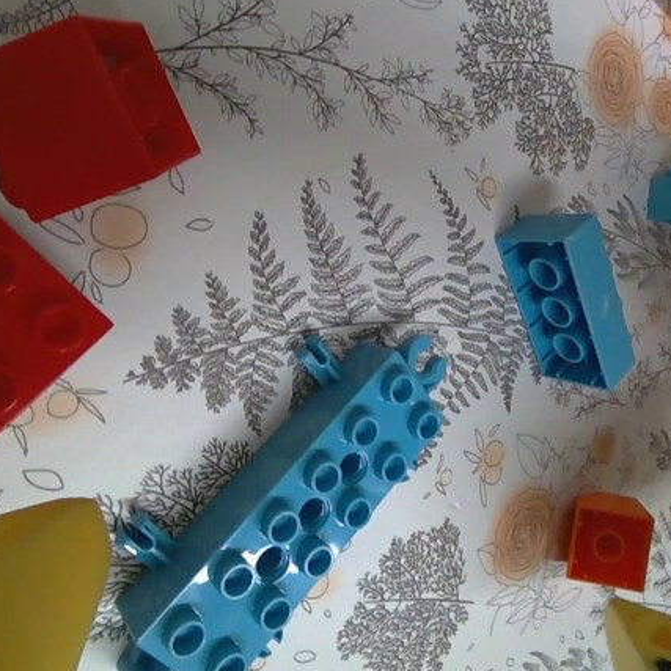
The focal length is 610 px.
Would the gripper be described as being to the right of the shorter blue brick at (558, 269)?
No
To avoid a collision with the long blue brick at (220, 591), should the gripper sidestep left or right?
Right
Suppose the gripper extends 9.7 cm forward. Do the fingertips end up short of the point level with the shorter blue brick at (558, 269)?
Yes
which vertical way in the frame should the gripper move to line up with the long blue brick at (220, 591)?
Down
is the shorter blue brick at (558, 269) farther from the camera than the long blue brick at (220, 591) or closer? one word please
Farther
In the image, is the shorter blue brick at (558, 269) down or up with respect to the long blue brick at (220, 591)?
Up
